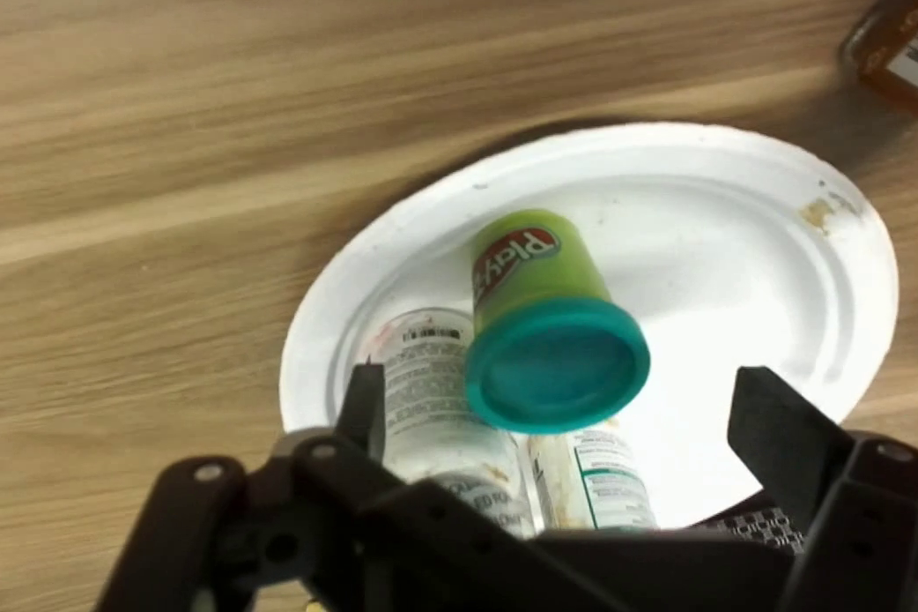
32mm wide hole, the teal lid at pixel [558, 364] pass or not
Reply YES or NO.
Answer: NO
